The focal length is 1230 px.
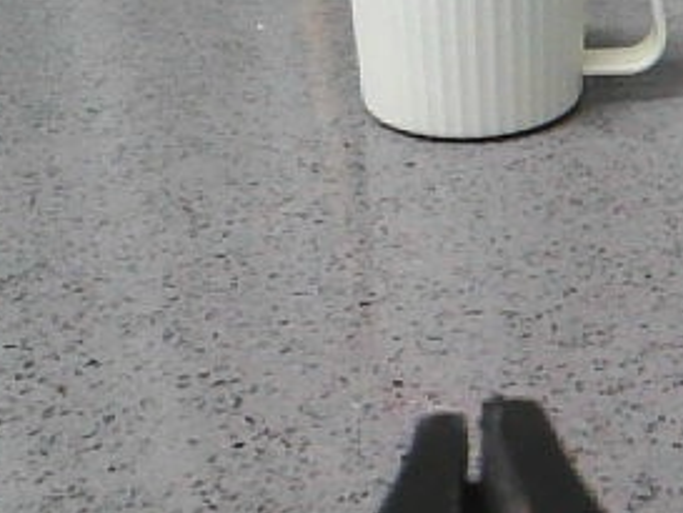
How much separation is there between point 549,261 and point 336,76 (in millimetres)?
159

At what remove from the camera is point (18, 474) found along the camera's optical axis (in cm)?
26.6

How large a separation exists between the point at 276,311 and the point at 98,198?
0.298 feet

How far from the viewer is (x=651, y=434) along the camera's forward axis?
0.840 feet

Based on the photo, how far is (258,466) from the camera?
0.855 ft

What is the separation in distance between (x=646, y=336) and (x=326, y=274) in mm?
87

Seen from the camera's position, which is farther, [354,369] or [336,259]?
[336,259]

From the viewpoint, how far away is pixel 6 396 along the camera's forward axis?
0.955ft

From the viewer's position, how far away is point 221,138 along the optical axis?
411 mm

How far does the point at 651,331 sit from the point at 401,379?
0.061 m

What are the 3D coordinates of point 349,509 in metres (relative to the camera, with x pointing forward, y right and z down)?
(0.246, 0.002, 0.049)

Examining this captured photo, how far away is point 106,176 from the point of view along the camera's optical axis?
0.392 metres

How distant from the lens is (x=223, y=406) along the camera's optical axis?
0.919ft

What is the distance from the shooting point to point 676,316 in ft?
0.963

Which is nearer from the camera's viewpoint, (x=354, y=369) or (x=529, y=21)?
(x=354, y=369)

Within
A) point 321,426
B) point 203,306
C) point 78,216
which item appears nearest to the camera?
point 321,426

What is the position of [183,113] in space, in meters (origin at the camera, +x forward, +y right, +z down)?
(0.433, -0.054, -0.050)

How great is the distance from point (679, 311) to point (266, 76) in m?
0.213

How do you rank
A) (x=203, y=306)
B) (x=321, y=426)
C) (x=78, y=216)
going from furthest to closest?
1. (x=78, y=216)
2. (x=203, y=306)
3. (x=321, y=426)

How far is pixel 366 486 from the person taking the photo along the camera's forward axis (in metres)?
0.252

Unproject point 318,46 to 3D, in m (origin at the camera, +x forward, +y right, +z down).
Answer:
(0.482, -0.009, -0.082)

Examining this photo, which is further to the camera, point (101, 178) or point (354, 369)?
point (101, 178)

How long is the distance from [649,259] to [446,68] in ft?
0.323
